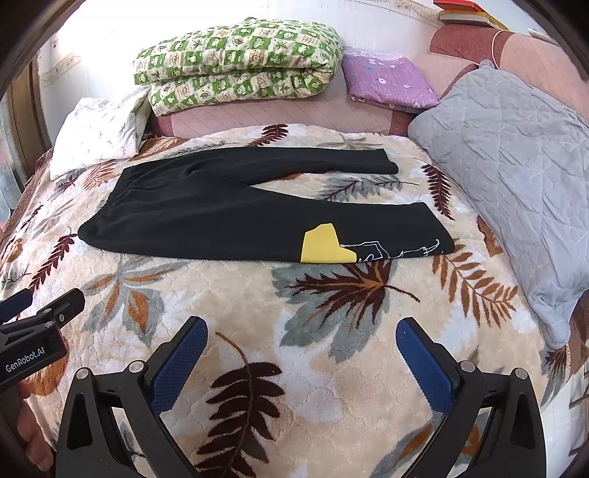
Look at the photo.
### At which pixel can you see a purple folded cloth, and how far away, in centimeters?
(387,79), 44.7 cm

